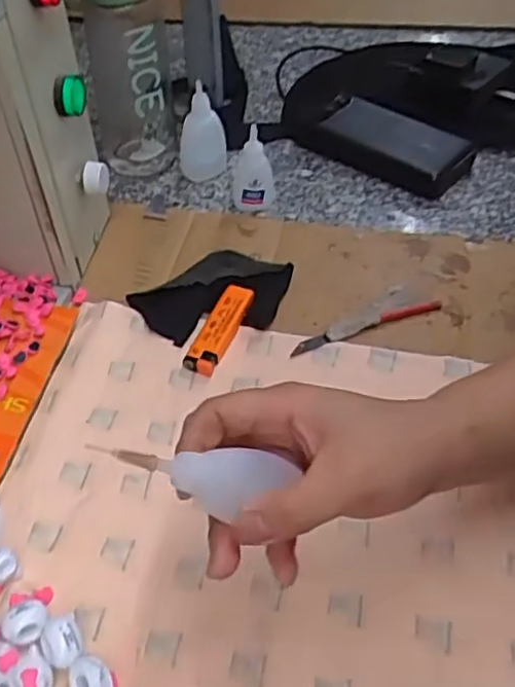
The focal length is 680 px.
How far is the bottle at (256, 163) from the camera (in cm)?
59.7
